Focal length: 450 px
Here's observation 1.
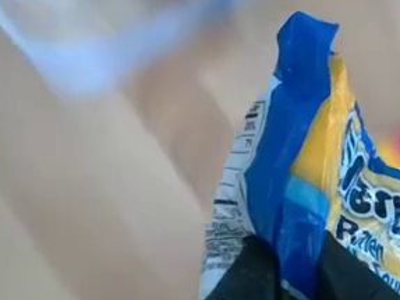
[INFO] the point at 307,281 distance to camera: 3.2 inches
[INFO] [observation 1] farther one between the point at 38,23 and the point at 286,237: the point at 38,23
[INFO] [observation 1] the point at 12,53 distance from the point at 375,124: 9.3 inches
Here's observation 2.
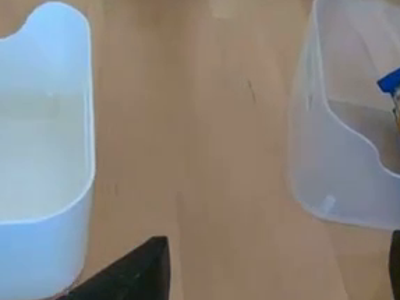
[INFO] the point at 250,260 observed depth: 9.8 inches
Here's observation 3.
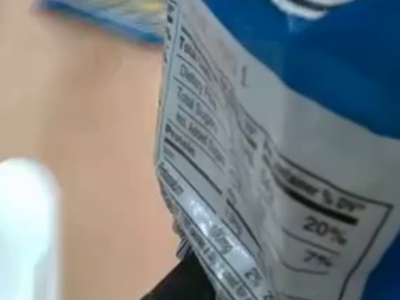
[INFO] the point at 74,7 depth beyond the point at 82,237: 5.6 inches
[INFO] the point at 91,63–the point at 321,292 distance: 15.7 inches
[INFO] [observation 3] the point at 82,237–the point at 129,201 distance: 1.9 inches
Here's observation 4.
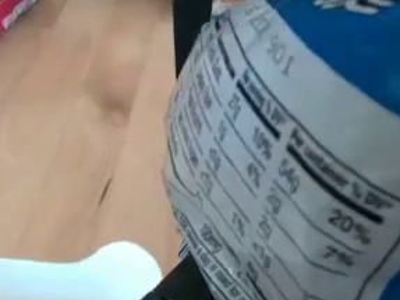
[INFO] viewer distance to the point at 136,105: 15.6 inches
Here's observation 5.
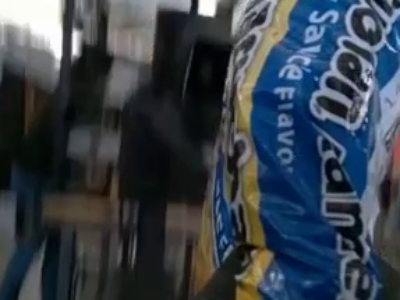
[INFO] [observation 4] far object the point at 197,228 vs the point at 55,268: the point at 55,268
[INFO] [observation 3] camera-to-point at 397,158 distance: 2.0 inches
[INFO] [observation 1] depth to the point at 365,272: 3.1 inches
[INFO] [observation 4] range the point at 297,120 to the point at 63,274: 7.8 inches
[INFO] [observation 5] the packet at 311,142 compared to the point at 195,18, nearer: the packet at 311,142
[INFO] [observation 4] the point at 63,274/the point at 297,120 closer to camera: the point at 297,120
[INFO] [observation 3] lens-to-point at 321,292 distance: 2.3 inches
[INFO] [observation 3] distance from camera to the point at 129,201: 13.8 inches
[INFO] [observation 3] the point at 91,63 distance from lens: 16.9 inches
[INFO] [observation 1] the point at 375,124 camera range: 11.8 inches
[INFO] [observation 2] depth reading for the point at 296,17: 17.1 inches
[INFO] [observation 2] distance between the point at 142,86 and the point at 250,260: 6.1 inches
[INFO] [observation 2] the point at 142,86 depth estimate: 13.3 inches
